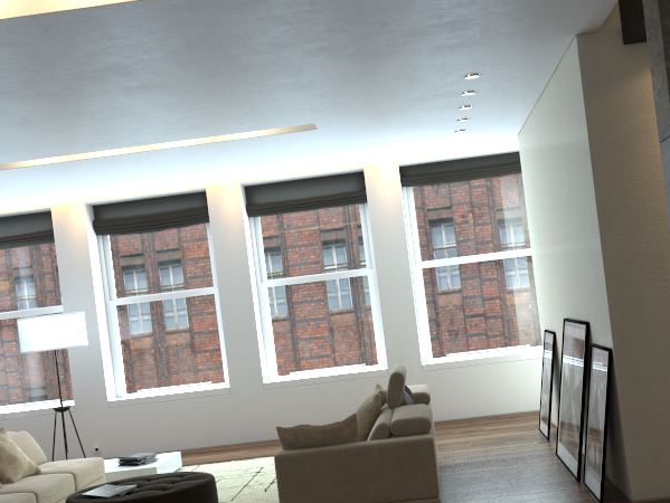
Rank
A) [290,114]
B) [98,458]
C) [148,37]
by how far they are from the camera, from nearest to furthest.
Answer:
[148,37] < [290,114] < [98,458]

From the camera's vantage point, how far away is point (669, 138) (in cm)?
431

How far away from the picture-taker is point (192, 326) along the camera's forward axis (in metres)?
11.9

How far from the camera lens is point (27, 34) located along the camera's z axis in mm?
5068

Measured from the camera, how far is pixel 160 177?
10.3 m

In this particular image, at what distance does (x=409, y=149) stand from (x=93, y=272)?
4.05 m

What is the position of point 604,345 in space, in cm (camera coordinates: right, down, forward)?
(180, 63, 652)

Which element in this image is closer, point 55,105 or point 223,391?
point 55,105

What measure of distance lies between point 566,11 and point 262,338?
6.81m

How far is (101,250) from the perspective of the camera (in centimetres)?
1202

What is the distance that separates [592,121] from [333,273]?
5835 millimetres

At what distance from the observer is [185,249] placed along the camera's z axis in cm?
1197

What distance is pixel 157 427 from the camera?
1153 centimetres

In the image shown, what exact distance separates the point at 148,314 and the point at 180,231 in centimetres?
106

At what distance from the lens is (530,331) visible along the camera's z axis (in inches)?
453

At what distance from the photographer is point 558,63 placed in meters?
7.09

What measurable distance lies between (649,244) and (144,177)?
565cm

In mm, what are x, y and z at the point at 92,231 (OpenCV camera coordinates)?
(-2863, -225, 11869)

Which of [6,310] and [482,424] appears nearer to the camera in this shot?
[482,424]

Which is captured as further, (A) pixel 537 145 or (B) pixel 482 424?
(B) pixel 482 424

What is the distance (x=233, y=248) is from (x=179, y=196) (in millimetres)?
989

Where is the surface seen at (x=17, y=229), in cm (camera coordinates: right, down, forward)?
(-380, -25, 1206)

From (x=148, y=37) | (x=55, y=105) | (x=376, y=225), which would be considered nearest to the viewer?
(x=148, y=37)
